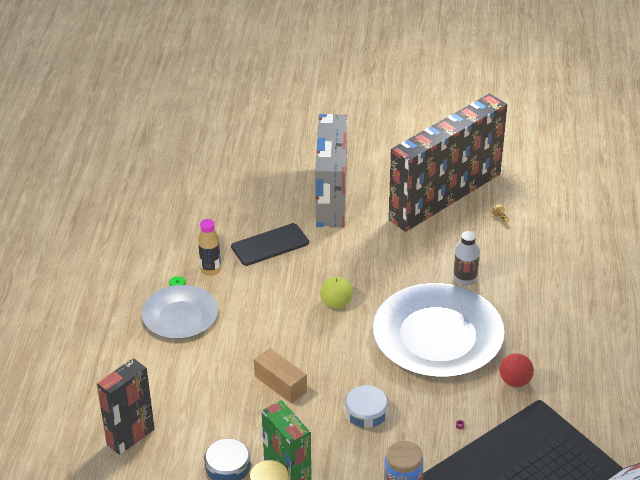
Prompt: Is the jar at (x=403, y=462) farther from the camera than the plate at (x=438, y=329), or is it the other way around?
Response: the plate

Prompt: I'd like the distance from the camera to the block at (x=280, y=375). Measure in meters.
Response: 2.71 meters

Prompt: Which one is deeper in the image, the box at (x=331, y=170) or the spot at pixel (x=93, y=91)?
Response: the spot at pixel (x=93, y=91)

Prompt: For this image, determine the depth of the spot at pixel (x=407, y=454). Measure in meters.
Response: 2.44 meters

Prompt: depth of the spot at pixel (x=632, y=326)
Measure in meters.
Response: 2.87 meters

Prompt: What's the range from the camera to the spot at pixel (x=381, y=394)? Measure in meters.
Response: 2.69 meters

